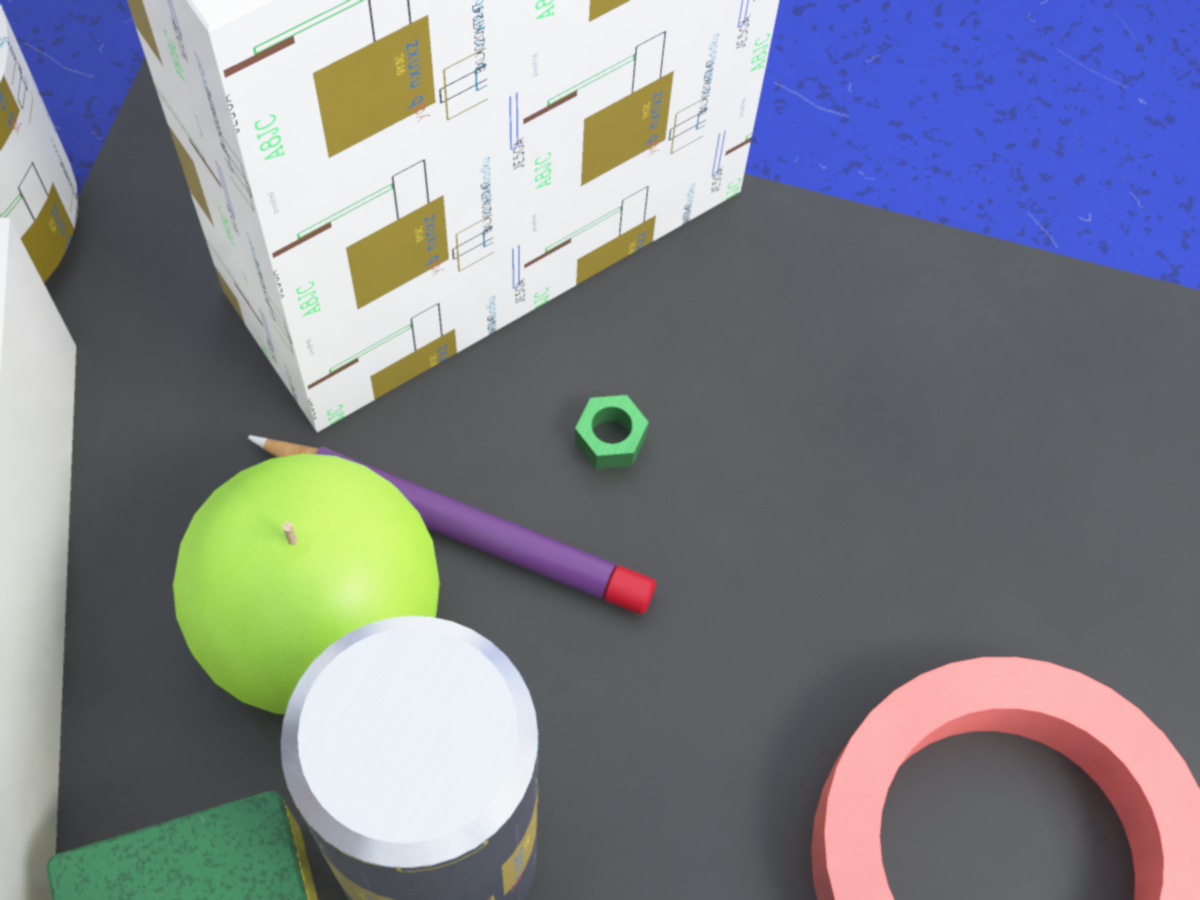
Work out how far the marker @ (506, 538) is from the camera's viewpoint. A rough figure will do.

Close to 50 cm.

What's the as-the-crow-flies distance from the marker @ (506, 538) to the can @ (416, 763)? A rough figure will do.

~16 cm

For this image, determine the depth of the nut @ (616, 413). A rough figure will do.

Maybe 53 cm.

